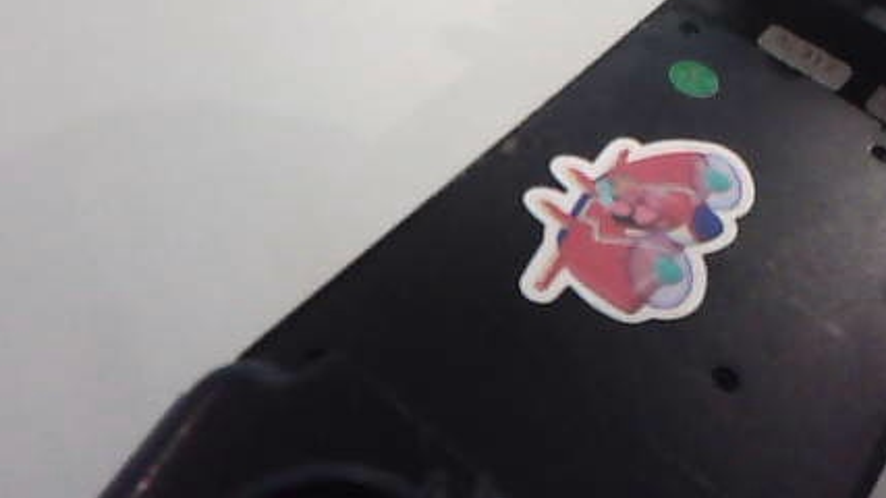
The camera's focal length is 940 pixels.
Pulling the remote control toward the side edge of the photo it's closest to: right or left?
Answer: right
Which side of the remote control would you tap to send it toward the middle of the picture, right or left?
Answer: right
